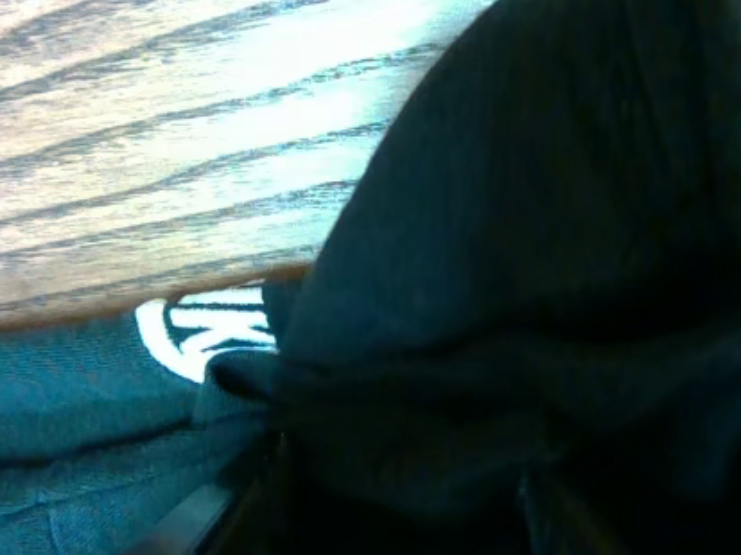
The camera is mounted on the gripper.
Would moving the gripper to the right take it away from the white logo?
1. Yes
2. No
1. Yes

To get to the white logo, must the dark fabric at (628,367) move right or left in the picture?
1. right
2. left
2. left

